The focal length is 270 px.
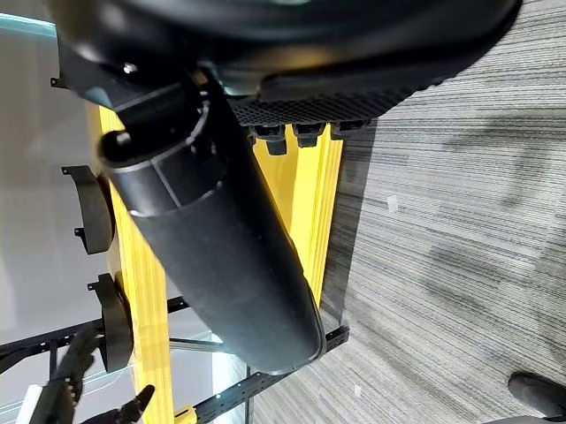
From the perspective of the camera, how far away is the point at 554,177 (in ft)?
1.537

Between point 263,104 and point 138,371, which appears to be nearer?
point 263,104

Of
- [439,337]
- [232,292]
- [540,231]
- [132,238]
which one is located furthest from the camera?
[439,337]

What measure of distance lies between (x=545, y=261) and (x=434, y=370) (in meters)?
0.360

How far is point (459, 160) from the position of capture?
0.583 meters

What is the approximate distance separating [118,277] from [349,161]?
26.07 inches

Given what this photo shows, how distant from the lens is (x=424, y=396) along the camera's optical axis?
0.687 metres

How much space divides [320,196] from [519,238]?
0.392 m

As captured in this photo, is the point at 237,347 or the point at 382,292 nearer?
the point at 237,347

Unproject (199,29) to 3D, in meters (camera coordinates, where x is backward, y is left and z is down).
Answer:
(-0.041, 0.013, -0.029)

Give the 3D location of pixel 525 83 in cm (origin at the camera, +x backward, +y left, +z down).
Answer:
(-48.4, -44.2, -24.8)

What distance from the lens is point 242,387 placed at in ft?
2.312

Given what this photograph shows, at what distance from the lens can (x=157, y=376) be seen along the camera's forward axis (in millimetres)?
455

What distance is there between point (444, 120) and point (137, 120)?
0.700 metres

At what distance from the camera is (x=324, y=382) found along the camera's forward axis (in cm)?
98.1

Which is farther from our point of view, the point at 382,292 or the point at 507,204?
the point at 382,292

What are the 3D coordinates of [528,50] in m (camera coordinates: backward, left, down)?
(-0.475, -0.441, -0.304)

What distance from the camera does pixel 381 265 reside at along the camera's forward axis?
29.68 inches

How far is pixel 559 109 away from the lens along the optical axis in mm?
452

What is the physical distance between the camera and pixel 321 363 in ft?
3.220

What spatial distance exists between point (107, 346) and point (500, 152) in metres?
0.802

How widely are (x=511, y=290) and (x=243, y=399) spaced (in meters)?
0.670

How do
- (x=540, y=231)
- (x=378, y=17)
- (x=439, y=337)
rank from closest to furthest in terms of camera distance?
(x=378, y=17) → (x=540, y=231) → (x=439, y=337)
